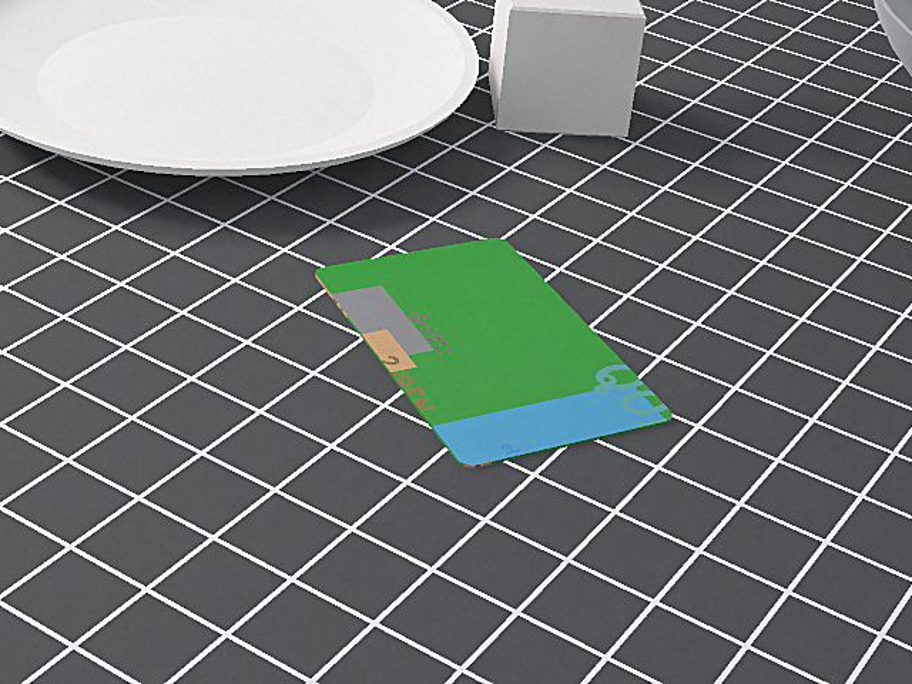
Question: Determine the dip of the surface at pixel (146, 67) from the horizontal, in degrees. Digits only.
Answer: 0

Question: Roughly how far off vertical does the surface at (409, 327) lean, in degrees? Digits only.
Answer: 90

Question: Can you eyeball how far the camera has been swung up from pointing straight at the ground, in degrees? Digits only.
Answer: 57

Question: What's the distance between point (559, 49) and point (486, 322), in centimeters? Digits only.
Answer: 11.2

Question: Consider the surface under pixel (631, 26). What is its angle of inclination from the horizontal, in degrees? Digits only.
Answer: 90

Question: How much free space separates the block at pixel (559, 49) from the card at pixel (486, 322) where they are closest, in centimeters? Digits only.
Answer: 6.5

